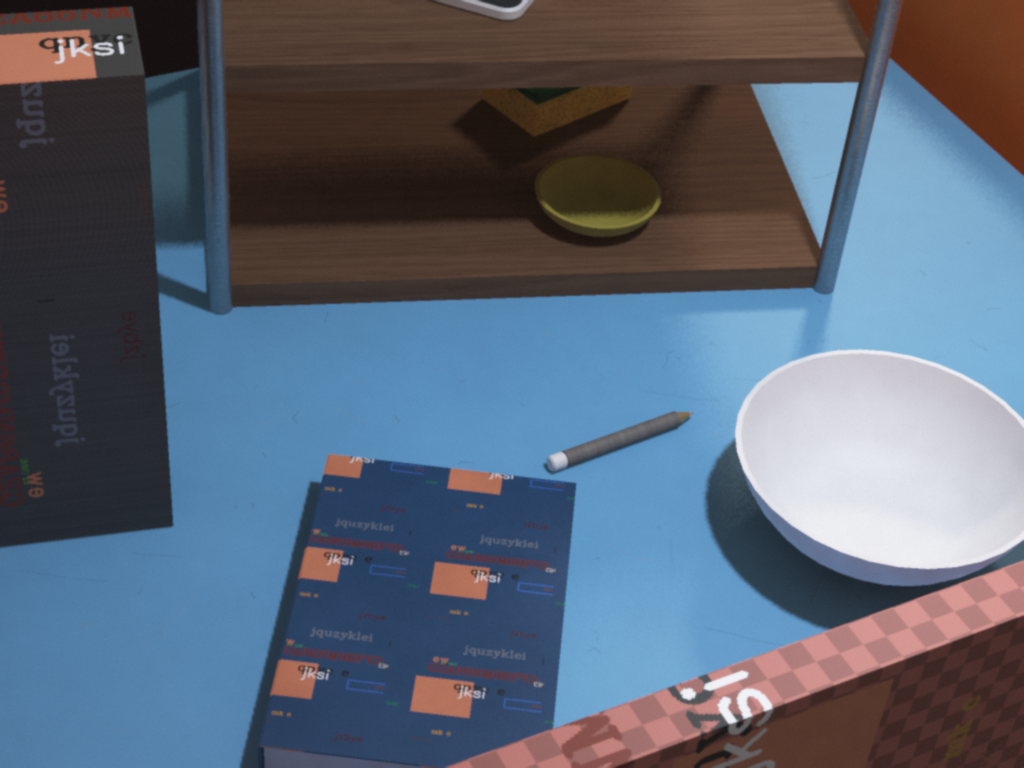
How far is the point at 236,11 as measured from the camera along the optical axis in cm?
108.4

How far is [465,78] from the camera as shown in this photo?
1068mm

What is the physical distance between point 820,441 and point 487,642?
25.5 centimetres

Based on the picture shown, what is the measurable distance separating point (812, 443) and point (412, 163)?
1.121ft

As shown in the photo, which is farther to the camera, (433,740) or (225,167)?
(225,167)

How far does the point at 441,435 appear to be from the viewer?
1083 millimetres

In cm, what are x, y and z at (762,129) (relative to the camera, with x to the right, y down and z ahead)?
(17.3, -17.6, 131.1)

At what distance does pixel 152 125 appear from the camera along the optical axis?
1.29 m

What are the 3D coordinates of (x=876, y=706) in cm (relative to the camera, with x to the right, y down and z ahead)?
(11.9, 10.5, 62.1)

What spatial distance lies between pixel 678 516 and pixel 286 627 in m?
0.24

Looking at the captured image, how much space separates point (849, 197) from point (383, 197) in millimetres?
295

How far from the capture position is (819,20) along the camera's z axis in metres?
1.12

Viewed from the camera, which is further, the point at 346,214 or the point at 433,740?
the point at 346,214

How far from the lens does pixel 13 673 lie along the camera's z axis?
93.3cm

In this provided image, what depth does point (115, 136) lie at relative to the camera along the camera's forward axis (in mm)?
844

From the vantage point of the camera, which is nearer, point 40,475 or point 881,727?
point 881,727

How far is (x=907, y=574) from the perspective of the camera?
965 millimetres

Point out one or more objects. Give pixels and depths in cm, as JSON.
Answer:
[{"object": "pen", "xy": [616, 440], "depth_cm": 107.9}]
